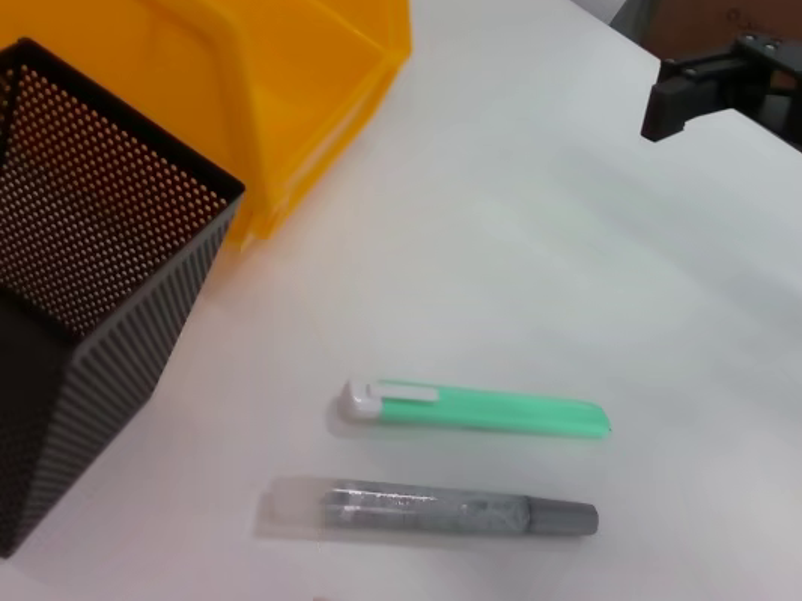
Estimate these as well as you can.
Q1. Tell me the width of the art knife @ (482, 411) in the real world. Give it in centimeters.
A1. Probably around 1.6 centimeters.

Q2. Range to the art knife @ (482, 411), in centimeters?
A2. About 37.2 centimeters.

